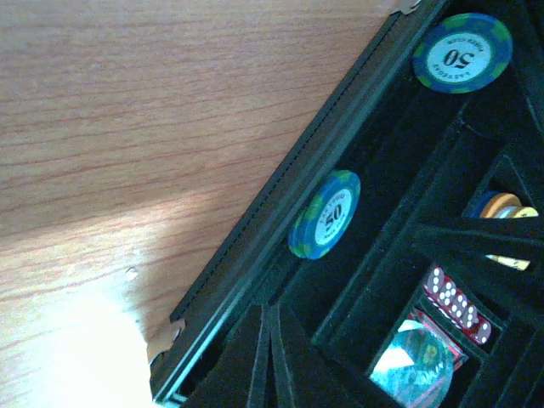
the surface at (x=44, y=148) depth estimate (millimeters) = 106
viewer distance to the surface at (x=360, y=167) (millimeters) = 163
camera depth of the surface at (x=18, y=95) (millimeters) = 101
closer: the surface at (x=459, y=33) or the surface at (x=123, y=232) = surface at (x=123, y=232)
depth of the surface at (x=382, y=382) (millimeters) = 178
